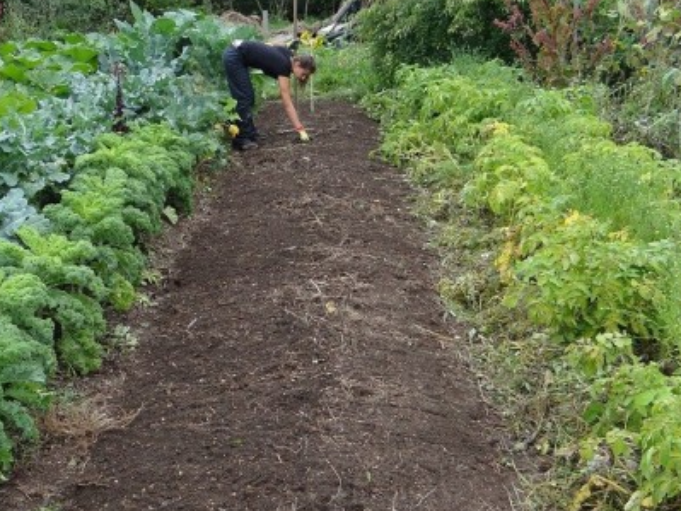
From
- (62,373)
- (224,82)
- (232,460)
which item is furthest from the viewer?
(224,82)

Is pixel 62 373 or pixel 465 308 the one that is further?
pixel 465 308

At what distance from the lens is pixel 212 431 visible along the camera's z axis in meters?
3.72

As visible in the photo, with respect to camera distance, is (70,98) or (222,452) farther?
(70,98)

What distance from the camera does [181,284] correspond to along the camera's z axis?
5.48 m

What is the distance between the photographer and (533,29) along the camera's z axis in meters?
10.1

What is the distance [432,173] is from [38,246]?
398 cm

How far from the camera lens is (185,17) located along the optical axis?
33.1 feet

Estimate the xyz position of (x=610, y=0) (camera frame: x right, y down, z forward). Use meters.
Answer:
(2.69, -2.54, 9.64)

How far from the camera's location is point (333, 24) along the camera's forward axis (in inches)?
785

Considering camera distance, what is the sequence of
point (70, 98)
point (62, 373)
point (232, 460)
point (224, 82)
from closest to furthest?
point (232, 460) < point (62, 373) < point (70, 98) < point (224, 82)

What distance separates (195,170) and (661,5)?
4.01 meters

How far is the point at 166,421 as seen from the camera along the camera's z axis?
3.87 meters

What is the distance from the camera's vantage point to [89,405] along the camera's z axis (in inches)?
158

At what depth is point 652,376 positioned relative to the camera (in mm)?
3148

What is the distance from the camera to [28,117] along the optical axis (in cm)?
566

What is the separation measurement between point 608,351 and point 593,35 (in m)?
6.23

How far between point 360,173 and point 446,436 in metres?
4.26

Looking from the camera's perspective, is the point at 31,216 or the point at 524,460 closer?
the point at 524,460

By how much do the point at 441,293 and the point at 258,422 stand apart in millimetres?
1756

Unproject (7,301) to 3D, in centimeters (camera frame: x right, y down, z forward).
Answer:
(-128, 18, 355)

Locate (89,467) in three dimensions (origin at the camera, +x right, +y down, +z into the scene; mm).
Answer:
(-967, 816, 3569)

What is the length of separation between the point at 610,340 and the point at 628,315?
0.45 meters
